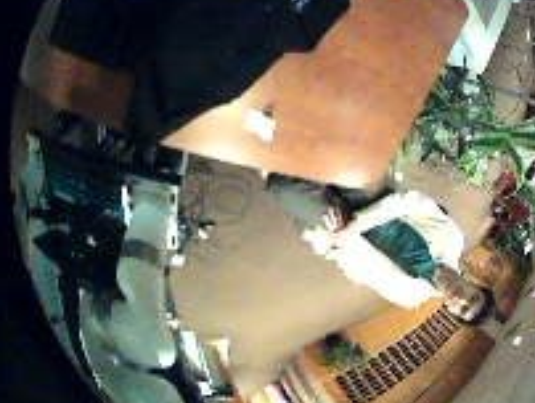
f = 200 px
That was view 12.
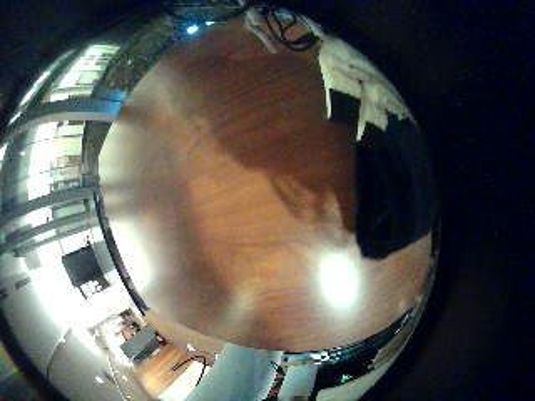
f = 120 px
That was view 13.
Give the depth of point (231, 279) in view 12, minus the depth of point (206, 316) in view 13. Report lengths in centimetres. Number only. 168.7
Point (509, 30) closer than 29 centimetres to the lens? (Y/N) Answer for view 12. N
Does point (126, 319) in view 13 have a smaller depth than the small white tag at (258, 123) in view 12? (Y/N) N
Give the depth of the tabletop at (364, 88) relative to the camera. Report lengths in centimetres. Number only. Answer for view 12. 32.1
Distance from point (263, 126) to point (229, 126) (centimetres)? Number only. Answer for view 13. 3.2
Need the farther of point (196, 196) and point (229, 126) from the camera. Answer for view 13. point (196, 196)
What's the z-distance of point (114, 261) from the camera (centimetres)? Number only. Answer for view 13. 54.3
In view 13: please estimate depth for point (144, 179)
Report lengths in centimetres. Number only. 18.4
